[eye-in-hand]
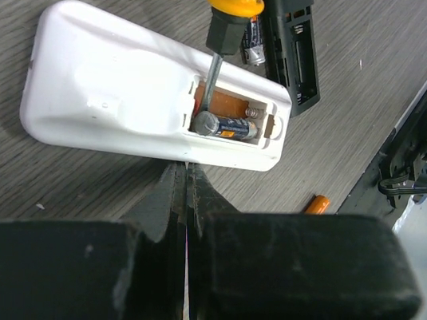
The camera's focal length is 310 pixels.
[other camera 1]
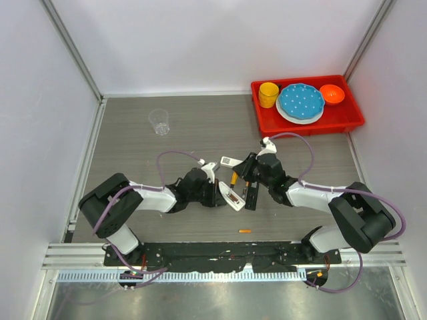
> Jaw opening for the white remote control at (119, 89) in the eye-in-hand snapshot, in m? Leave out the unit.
0.047
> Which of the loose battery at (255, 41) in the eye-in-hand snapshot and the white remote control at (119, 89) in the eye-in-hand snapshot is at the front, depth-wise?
white remote control
